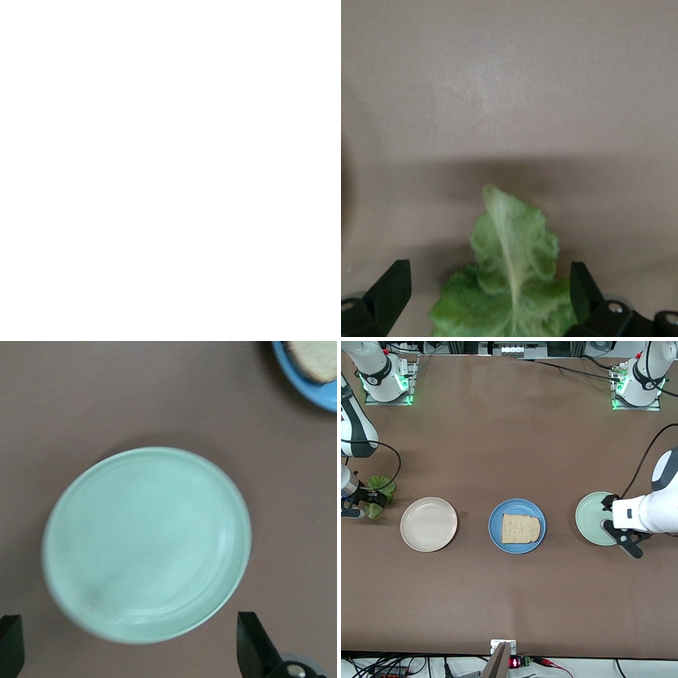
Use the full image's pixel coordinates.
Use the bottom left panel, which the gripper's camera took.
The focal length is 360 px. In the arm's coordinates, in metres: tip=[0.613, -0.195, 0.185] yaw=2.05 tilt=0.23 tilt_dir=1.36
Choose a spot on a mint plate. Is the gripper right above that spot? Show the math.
Mint plate: pixel (146, 543)
Spot straight below the gripper: (108, 504)
Error right in the picture ≈ 0.037 m
Error up in the picture ≈ -0.044 m
Picture right, in the arm's axes = (cos(yaw), sin(yaw)) = (cos(2.05), sin(2.05)) = (-0.461, 0.887)
Picture up, in the arm's axes = (-sin(yaw), cos(yaw)) = (-0.887, -0.461)
Move = error right × picture right + error up × picture up = 0.037 × (-0.461, 0.887) + (-0.044) × (-0.887, -0.461) = (0.022, 0.053) m
New position = tip + move = (0.613, -0.195) + (0.022, 0.053) = (0.635, -0.142) m
Distance to move = √(0.022² + 0.053²) = 0.057 m
Lined up (within 0.02 m)? 0.057 ≥ 0.02, so no
